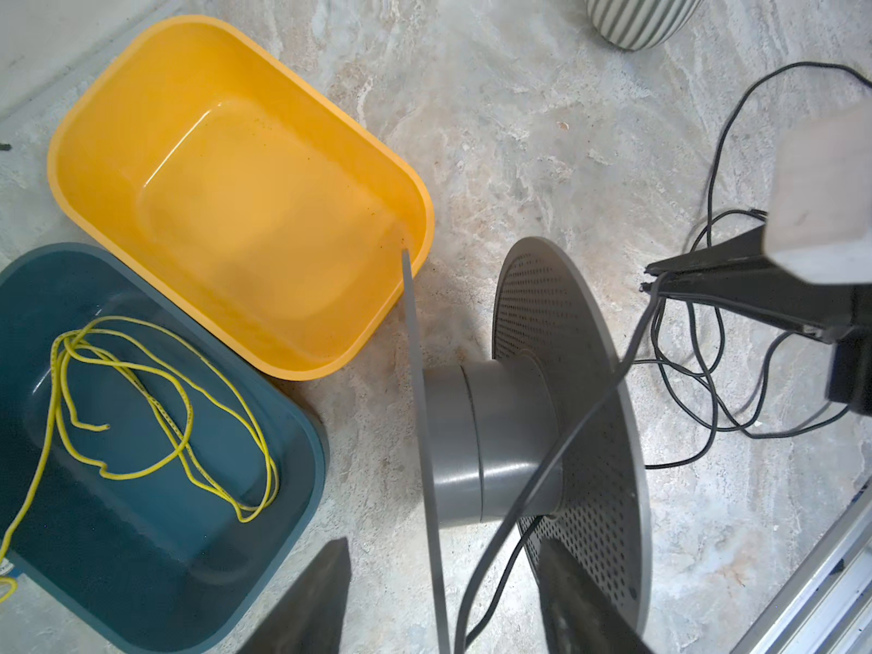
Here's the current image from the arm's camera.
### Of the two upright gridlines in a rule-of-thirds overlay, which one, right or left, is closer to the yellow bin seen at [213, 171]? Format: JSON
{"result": "left"}

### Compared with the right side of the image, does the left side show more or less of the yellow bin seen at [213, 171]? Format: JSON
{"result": "more"}

